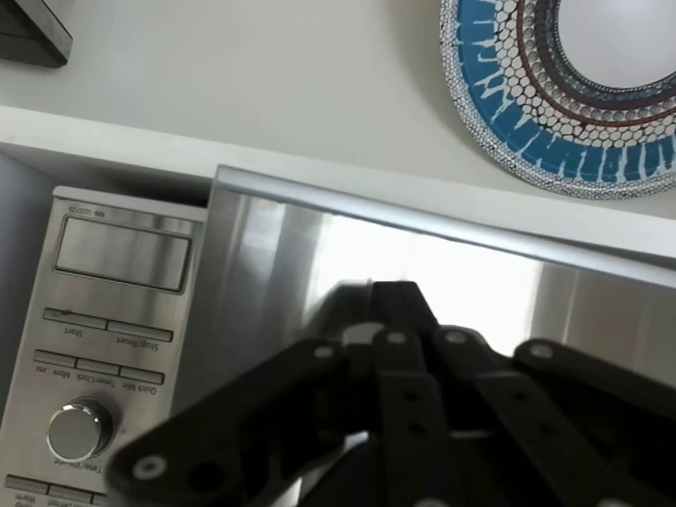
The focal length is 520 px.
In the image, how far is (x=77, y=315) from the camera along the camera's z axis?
0.847ft

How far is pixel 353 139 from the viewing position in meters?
0.629

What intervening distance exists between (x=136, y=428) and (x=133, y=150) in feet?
0.466

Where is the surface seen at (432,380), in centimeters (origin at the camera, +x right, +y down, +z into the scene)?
(1.8, 2.5, 10.3)

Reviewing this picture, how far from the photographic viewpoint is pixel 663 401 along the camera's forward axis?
10.6 centimetres

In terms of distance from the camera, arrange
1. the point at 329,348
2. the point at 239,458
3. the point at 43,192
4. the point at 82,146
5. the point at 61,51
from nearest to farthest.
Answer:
the point at 239,458
the point at 329,348
the point at 82,146
the point at 43,192
the point at 61,51

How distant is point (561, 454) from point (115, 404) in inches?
9.13

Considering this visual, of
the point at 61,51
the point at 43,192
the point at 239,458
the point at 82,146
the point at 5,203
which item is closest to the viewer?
the point at 239,458

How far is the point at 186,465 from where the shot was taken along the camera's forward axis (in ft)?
0.273

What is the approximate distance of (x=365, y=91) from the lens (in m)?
0.633

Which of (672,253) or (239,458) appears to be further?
(672,253)

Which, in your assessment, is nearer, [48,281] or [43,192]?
[48,281]

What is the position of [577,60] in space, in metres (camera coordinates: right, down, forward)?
(0.271, -0.221, 0.614)

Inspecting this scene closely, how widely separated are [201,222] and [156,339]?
0.065 metres

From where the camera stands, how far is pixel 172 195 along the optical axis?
0.291 m

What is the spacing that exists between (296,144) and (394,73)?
14.8 centimetres

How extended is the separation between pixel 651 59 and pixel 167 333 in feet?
2.048

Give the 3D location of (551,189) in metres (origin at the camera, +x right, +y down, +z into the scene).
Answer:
(0.261, -0.079, 0.660)

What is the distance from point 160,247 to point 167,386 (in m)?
0.072

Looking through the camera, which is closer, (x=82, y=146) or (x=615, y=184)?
(x=82, y=146)

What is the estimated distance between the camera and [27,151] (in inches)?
10.40

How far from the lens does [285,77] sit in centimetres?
62.4

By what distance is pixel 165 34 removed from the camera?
61.3 centimetres
